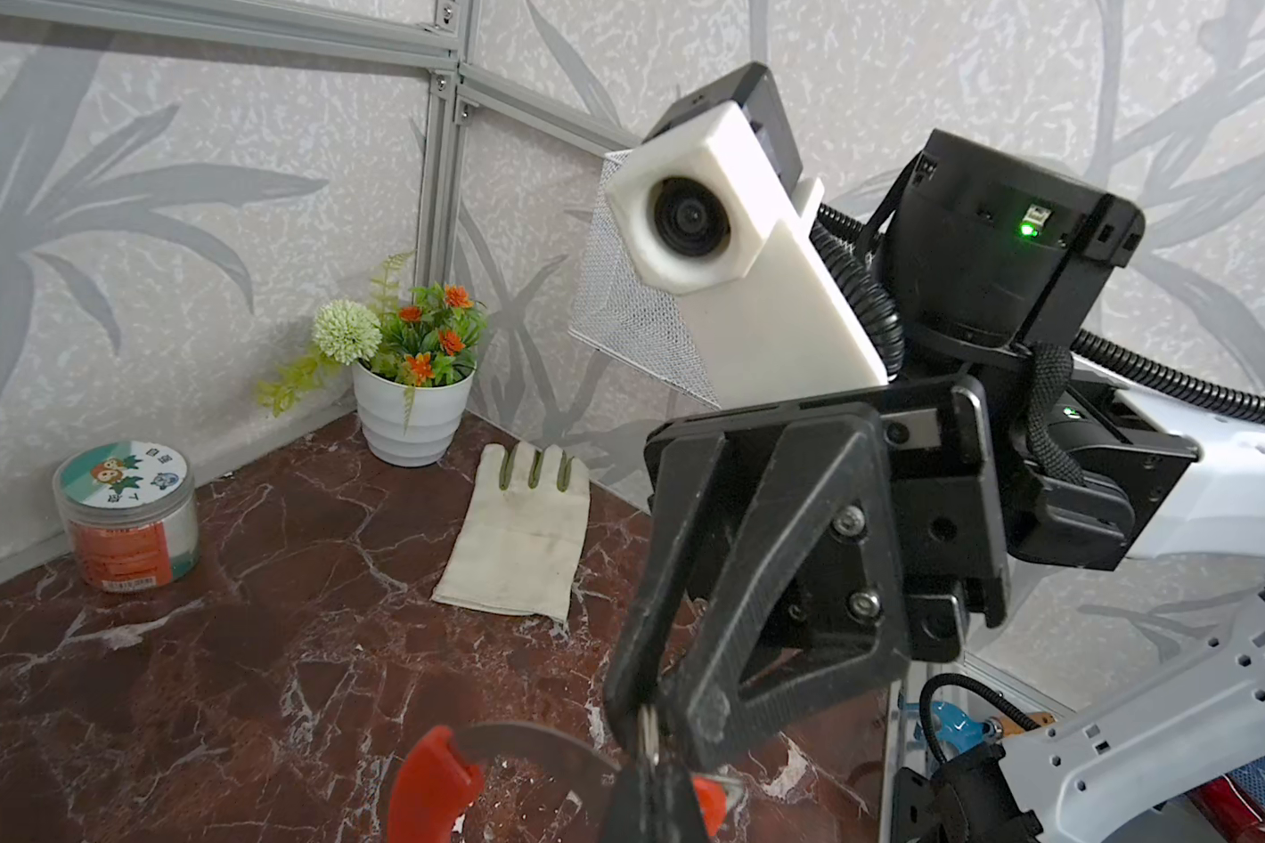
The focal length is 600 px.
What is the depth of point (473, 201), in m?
0.760
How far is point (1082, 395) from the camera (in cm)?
22.8
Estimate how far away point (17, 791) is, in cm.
37.4
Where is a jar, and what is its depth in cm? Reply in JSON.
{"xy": [126, 486], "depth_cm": 45.9}
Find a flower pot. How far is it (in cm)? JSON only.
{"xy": [411, 441], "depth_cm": 66.8}
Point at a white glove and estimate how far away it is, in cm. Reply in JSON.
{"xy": [524, 530], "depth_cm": 66.5}
